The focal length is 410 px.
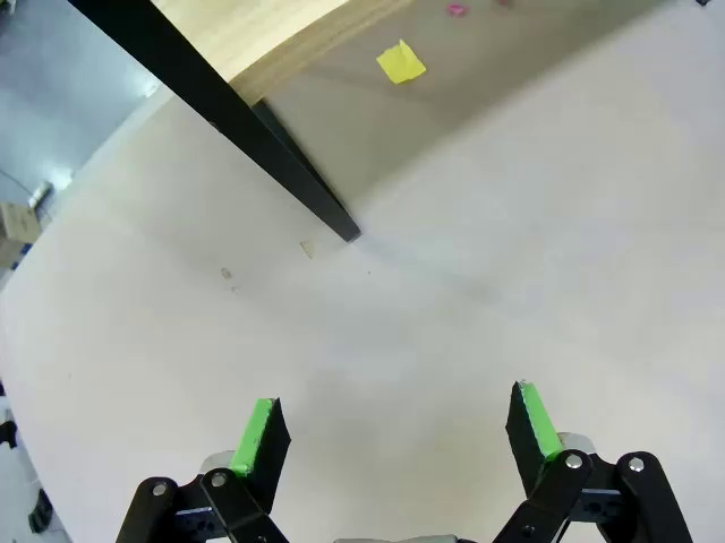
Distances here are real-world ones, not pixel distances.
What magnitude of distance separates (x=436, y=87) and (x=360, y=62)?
0.061 meters

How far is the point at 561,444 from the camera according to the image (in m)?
0.096

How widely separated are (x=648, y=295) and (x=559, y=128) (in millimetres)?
124

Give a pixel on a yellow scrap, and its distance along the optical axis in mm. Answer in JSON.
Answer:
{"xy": [400, 62], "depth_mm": 266}

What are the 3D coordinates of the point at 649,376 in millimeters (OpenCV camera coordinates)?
(179, 62, 209)

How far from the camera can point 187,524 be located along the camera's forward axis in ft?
0.278

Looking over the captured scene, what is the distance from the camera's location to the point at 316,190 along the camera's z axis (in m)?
0.173

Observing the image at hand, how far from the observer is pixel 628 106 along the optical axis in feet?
0.760

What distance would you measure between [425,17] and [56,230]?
0.377 meters

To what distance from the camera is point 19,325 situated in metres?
0.307

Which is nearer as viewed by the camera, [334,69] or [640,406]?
[640,406]

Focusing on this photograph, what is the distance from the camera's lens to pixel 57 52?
0.922 m

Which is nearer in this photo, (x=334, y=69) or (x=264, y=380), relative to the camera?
(x=264, y=380)

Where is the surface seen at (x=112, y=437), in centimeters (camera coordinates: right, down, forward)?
(-20.2, 12.8, 26.9)

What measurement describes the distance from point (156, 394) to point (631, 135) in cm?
38.5

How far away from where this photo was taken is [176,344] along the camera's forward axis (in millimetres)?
268

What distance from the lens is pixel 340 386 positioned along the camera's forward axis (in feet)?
0.800

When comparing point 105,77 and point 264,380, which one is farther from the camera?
point 105,77
